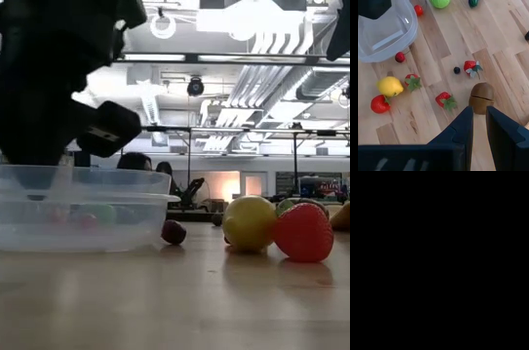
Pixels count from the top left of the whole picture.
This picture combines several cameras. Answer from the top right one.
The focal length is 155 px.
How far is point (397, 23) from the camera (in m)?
0.40
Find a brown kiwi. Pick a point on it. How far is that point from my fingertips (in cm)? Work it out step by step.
Where the fingertips would meet: at (480, 112), depth: about 10.9 cm
Brown kiwi: at (481, 93), depth: about 29.9 cm
Ahead = object depth - fingertip depth = 29.9 - 10.9 = 19.0 cm
Right of the fingertips: about 2.0 cm
Down from the fingertips: about -0.4 cm
Total distance = sqrt(ahead^2 + right^2 + down^2) = sqrt(19.0^2 + 2.0^2 + (-0.4)^2) = 19.1 cm
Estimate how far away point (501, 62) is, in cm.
36.3
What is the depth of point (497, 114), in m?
0.09
